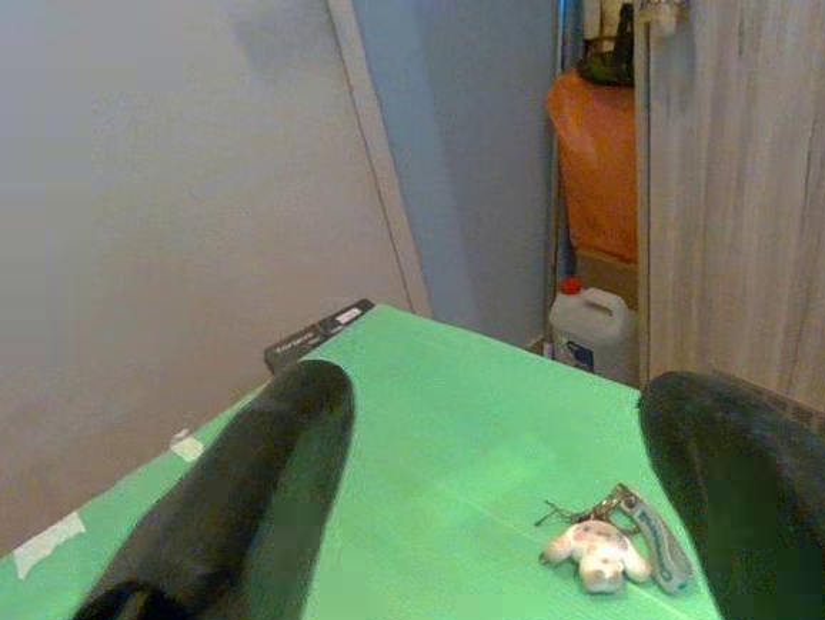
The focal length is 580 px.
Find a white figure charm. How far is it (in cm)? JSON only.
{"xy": [597, 546], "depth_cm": 31.9}
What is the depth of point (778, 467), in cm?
6.8
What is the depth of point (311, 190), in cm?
88.4
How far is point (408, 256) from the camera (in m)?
1.015
